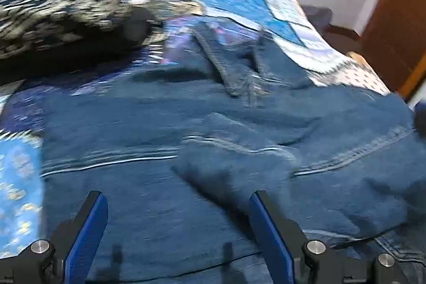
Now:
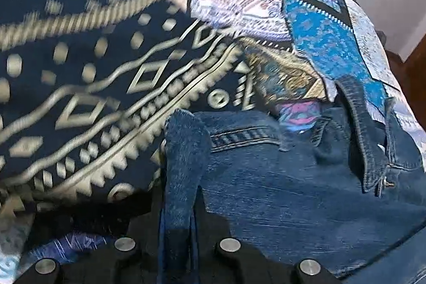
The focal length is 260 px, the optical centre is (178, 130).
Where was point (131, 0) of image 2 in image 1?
out of view
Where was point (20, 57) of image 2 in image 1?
out of view
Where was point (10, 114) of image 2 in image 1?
out of view
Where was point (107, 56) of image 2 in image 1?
out of view
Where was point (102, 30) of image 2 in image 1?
out of view
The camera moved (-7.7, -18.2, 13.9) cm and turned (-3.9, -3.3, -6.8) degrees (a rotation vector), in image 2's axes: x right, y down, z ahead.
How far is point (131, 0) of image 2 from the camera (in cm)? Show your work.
In image 1: out of view, so can't triangulate
Depth by eye ≈ 18.0 cm
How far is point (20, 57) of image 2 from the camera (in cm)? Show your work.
In image 1: out of view, so can't triangulate
Depth by eye ≈ 10.2 cm
